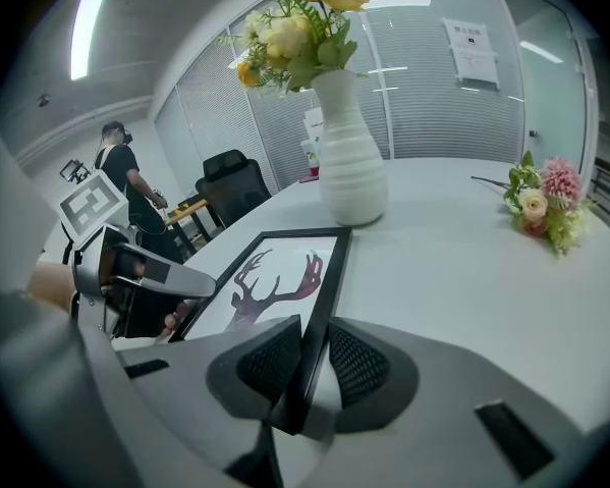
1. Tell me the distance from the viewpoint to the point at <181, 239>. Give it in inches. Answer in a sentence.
The depth of the point at <181, 239> is 58.2 inches.
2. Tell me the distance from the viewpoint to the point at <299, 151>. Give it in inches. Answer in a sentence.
The depth of the point at <299, 151> is 47.2 inches.
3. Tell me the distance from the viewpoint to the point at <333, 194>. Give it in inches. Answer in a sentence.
The depth of the point at <333, 194> is 7.5 inches.
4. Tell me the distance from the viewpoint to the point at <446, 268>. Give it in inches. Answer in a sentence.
The depth of the point at <446, 268> is 4.4 inches.
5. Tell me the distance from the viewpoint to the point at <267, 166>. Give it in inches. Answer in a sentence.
The depth of the point at <267, 166> is 56.0 inches.
